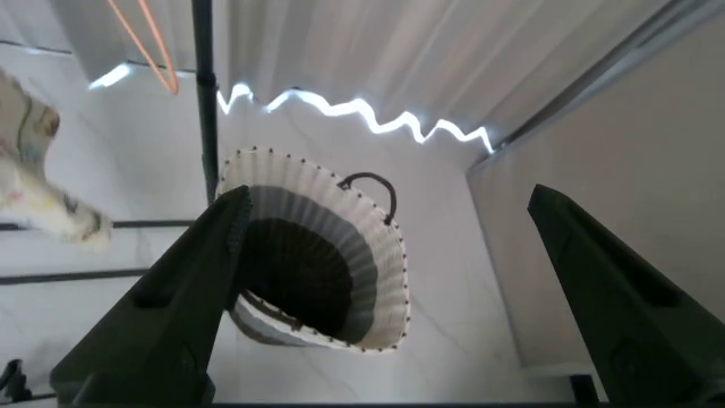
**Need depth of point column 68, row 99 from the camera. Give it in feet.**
around 3.8 ft

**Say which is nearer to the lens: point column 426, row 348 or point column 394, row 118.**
point column 426, row 348

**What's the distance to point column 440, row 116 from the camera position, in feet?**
around 5.3 ft

